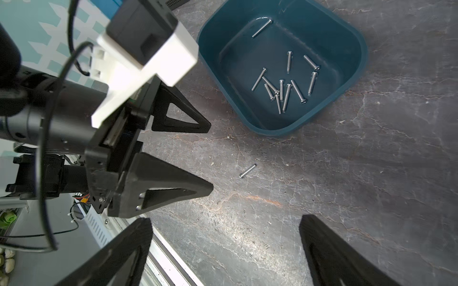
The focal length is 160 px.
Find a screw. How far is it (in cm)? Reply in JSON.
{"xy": [264, 68], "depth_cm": 29.3}
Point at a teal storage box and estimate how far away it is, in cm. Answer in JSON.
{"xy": [306, 30], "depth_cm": 25.4}
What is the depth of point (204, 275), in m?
0.264
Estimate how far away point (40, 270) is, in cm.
44.4
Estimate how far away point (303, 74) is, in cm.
26.5
